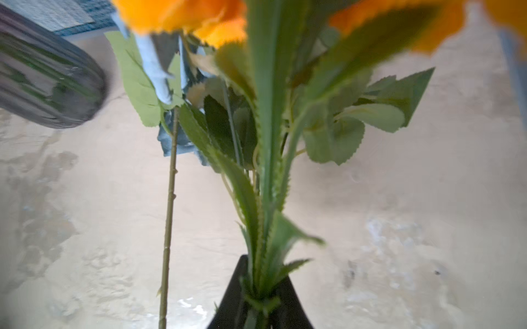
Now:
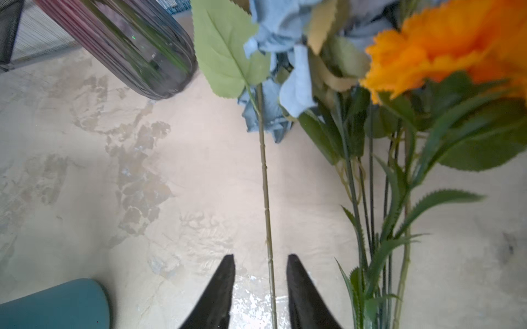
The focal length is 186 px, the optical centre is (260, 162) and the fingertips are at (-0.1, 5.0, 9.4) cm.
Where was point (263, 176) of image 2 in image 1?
[167, 208]
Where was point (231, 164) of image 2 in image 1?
[136, 199]
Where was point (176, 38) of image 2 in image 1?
[74, 67]
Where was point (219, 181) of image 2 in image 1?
[124, 216]
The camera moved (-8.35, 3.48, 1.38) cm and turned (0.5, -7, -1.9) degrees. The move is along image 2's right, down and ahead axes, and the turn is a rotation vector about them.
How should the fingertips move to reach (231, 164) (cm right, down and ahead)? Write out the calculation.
Match in image 1: (136, 199)
Lens distortion: small
Without the rotation = (136, 199) rotated by (-0.5, 7, 1.9) degrees = (165, 195)
Parallax in x = 165 - 231 = -66 px
Pixels from centre = 165 - 260 = -95 px
Depth = (focal length × move right - pixels from centre × move ahead) / parallax = (186 × (-8.35) - (-95) × 1.38) / (-66) = (-1553.1 - (-131.1)) / (-66) = -1422 / (-66) = 21.5 cm
Right of the camera = (x - centre x) × depth / focal length = (231 - 260) × 21.5 / 186 = -3.4 cm
Down from the camera = (y - centre y) × depth / focal length = (164 - 162) × 21.5 / 186 = 0.2 cm
Offset = (right, down, depth) - fingertips = (-3.4, 0.2, 21.5) - (-0.1, 5.0, 9.4) = (-3.3, -4.8, 12.1) cm
Between the fingers? no
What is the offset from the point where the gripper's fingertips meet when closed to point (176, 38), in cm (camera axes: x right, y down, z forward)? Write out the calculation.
Match in image 1: (74, 67)
Lens distortion: small
Without the rotation = (74, 67) rotated by (-0.5, 7, 1.9) degrees = (118, 73)
Parallax in x = 118 - 176 = -58 px
Pixels from centre = 118 - 260 = -142 px
Depth = (focal length × move right - pixels from centre × move ahead) / parallax = (186 × (-8.35) - (-142) × 1.38) / (-58) = (-1553.1 - (-195.96)) / (-58) = -1357.14 / (-58) = 23.4 cm
Right of the camera ≈ -10.6 cm
Down from the camera ≈ -14.7 cm
Offset = (right, down, depth) - fingertips = (-10.6, -14.7, 23.4) - (-0.1, 5.0, 9.4) = (-10.5, -19.7, 14.0) cm
Between the fingers? no
